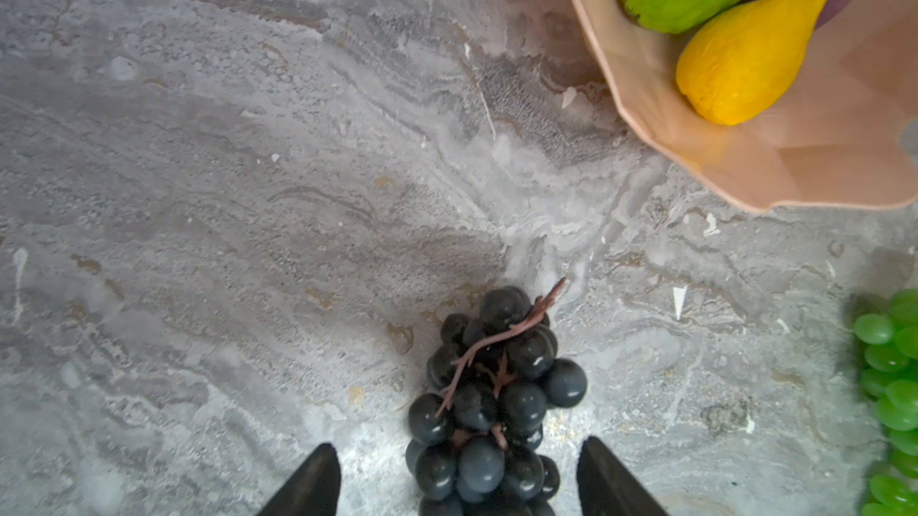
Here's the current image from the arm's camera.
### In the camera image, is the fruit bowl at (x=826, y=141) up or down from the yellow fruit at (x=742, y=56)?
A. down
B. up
A

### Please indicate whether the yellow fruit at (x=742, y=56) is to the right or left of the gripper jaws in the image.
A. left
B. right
B

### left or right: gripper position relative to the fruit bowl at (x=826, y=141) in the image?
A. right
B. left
B

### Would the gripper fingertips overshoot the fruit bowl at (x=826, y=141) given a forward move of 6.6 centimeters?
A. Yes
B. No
B

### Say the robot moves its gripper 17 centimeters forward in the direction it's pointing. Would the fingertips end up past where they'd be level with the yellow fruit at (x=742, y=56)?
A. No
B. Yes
B

